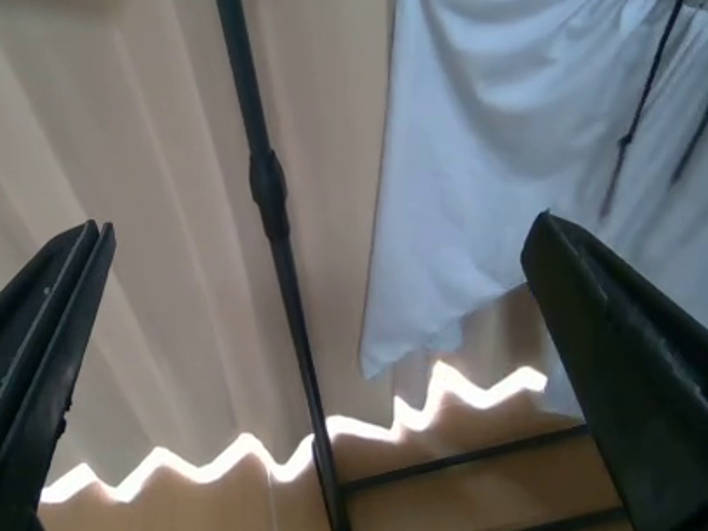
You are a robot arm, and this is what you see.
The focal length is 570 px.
Estimate depth: the point at (392, 44). I need it in millimeters. Answer: 643 millimetres
How far off is the point at (77, 465) from whoever took this picture in millimeters? Answer: 1176 millimetres
What is the depth value of the point at (267, 455) in millimeters? Answer: 1273 millimetres
In three-dimensional space, how far apart are the point at (96, 208) and the point at (176, 262) in millimeters? Answer: 170 millimetres
Which is closer to the camera if you compare the point at (176, 262) and the point at (413, 112)? Answer: the point at (413, 112)
Guess how far the point at (96, 208) is from the lens. I need it in millimeters. Answer: 706 millimetres
Where along the depth axis is the point at (484, 157), counting from the camera in millimeters? Answer: 738 millimetres
